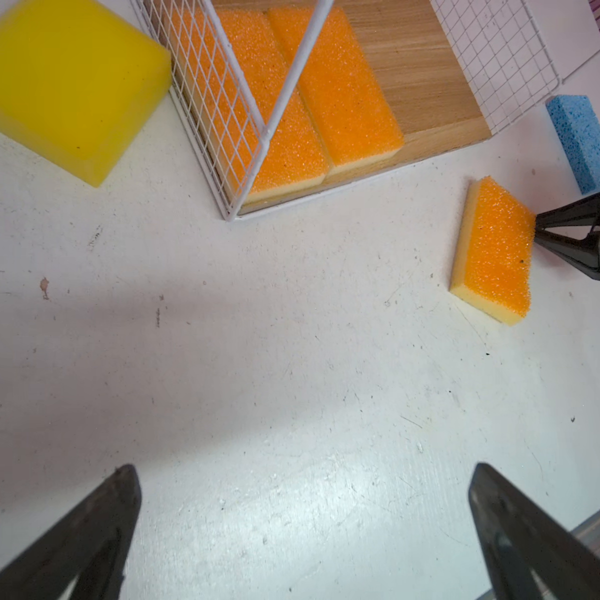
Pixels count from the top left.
Suppose the image were accidentally flipped horizontally. Would the yellow sponge seen at (58, 76) then show up to the left or right of the orange rectangular foam sponge seen at (492, 261)?
Answer: right
From the camera's view, can you rule out the orange rectangular foam sponge seen at (492, 261) being to the left of the yellow sponge seen at (58, 76)?
Answer: yes
Would `dist(the orange rectangular foam sponge seen at (492, 261)) > dist(the yellow sponge seen at (58, 76))` evaluate to true, with dist measured from the camera?
Answer: yes
If the image were displayed upside down on a monitor, which of the orange rectangular foam sponge seen at (492, 261) or the yellow sponge seen at (58, 76) would a viewer see further down the screen?
Answer: the yellow sponge
If pixel size alone were used to judge real size, would that method overestimate or underestimate the orange rectangular foam sponge seen at (492, 261) relative to the yellow sponge seen at (58, 76)?
Answer: underestimate
